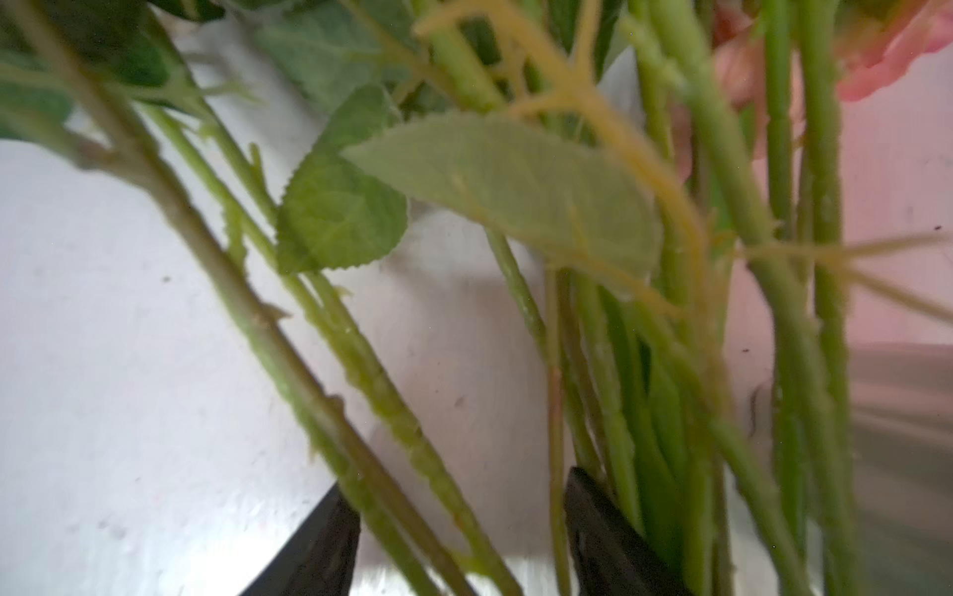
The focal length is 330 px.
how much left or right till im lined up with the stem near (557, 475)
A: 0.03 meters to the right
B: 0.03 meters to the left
A
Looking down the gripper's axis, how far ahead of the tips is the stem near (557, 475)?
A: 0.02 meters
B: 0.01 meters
B
